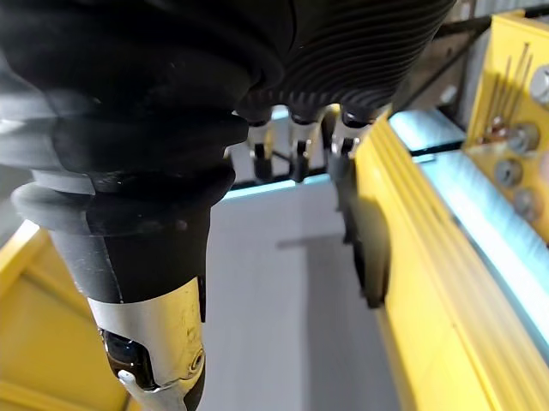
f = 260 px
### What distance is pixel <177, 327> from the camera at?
Roughly 73 millimetres

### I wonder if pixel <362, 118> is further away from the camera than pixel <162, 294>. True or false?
True

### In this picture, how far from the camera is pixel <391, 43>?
Roughly 70 millimetres

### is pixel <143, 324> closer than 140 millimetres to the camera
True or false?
True

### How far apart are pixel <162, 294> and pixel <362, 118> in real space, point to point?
Roughly 105 millimetres

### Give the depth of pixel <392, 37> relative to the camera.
Roughly 68 millimetres

